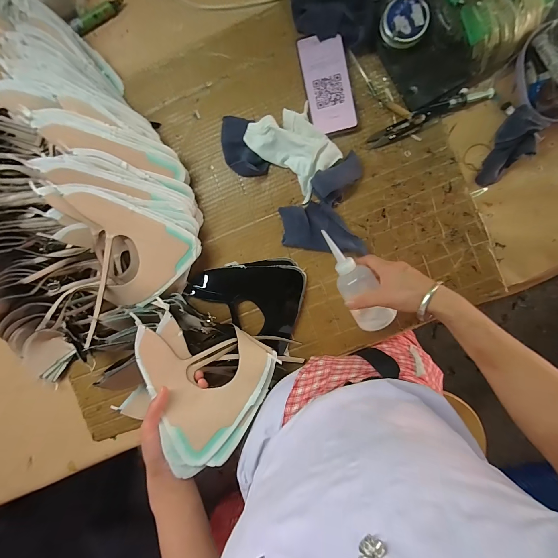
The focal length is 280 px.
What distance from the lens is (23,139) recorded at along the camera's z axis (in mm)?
492

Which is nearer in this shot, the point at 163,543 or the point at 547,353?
the point at 163,543

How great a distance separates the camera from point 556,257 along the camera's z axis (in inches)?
18.16

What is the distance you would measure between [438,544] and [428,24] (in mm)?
606

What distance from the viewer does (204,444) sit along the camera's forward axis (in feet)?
1.272

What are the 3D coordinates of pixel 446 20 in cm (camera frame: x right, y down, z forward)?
(24.6, -38.1, 40.9)

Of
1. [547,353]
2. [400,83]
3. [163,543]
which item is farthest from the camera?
[547,353]

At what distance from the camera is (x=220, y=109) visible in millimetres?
486

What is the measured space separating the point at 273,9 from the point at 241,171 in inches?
10.70

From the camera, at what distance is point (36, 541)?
0.702m

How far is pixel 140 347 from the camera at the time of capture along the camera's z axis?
0.395 meters

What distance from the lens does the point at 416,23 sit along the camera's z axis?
1.360 ft

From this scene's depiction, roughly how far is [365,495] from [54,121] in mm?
577

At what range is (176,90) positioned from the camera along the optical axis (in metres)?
0.493

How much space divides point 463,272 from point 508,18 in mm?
364

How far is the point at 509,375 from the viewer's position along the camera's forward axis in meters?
0.314

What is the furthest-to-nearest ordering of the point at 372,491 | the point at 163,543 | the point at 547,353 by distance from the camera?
1. the point at 547,353
2. the point at 163,543
3. the point at 372,491

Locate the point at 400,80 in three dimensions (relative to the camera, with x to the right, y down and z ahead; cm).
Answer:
(19.8, -32.3, 45.0)

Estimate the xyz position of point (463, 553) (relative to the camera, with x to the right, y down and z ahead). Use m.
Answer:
(0.098, 0.147, 0.148)

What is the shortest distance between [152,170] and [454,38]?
0.502 meters

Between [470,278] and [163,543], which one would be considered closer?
[163,543]

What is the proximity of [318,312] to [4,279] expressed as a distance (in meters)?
0.538

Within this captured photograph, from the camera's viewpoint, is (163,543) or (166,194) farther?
(166,194)
